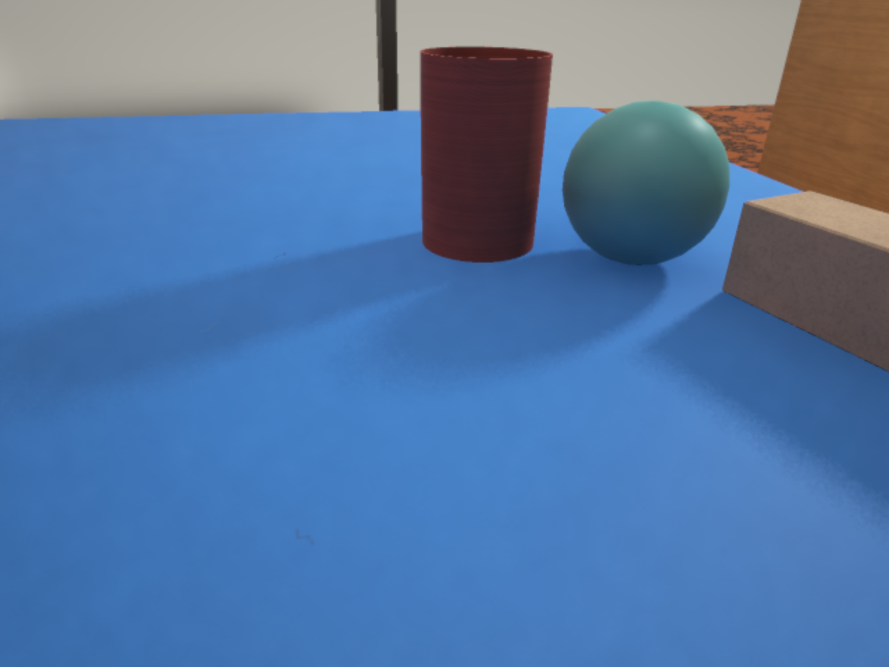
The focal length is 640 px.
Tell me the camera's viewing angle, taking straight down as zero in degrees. 61°
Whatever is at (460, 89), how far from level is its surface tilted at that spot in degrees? 90°
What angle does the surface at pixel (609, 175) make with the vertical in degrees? 16°
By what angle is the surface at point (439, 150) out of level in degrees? 89°
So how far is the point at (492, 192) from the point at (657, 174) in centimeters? 6.5 cm
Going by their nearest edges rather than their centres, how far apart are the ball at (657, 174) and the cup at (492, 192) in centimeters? 1.0 cm
